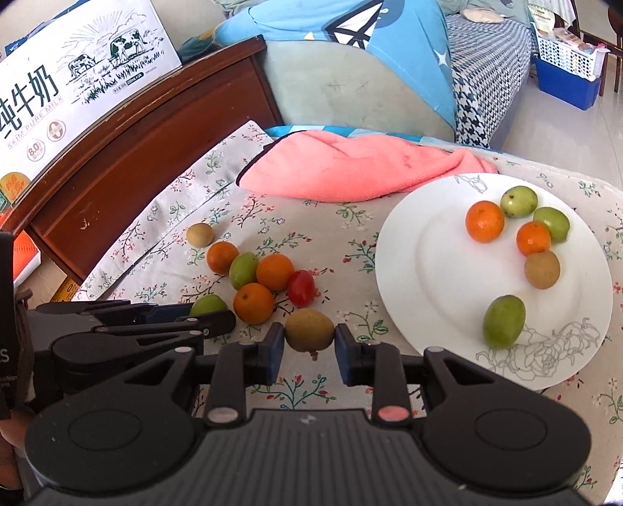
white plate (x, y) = (425, 273)
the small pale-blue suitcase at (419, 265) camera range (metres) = Small pale-blue suitcase not found.
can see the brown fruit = Yes.
